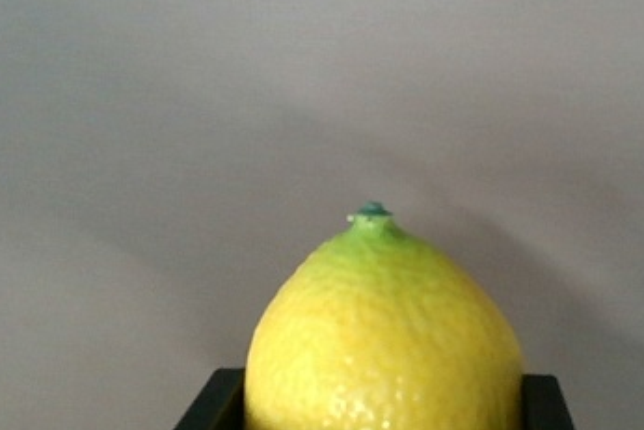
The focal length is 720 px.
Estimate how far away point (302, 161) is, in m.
0.206
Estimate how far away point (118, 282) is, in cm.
21.7
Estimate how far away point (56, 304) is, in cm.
22.0
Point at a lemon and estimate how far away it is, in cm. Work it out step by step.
Position in the image: (382, 399)
Endpoints: (244, 401), (520, 401)
Size in pixels = 520 - 244 = 276 px
Actual size: about 5.2 cm
Depth = focal length * actual size / size in pixels = 720 * 5.2 / 276 = 13.6 cm
